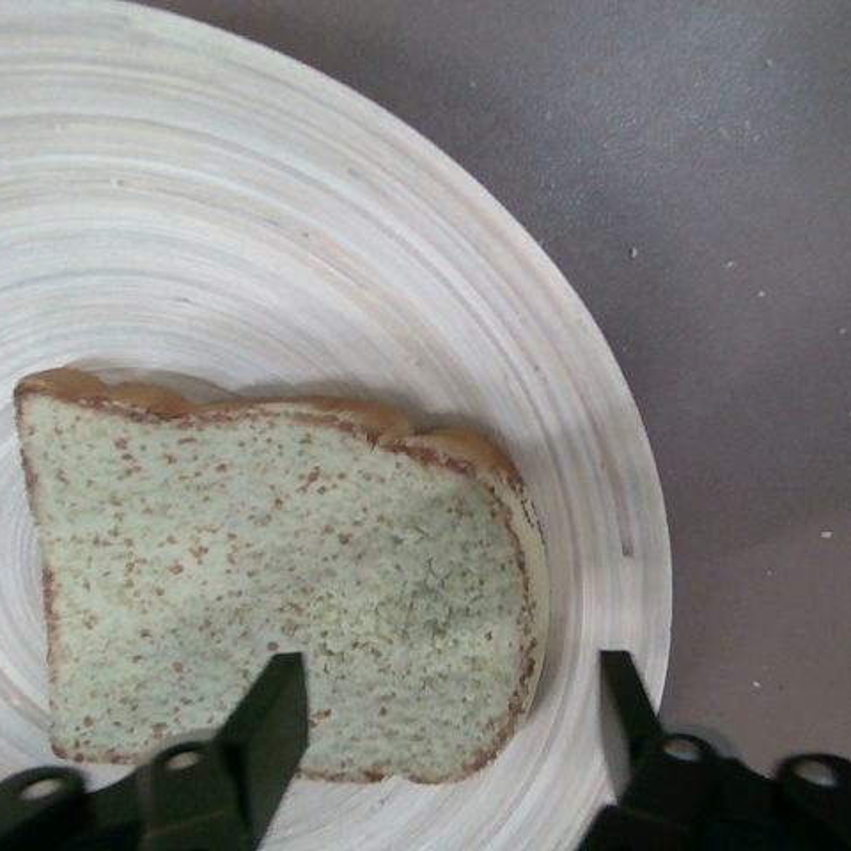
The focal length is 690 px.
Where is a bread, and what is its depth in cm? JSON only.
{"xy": [218, 536], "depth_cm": 18.5}
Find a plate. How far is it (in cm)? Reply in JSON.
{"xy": [163, 202], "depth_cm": 17.0}
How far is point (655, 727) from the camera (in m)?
0.120
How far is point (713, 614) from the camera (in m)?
0.223
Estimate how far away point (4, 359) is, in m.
0.189
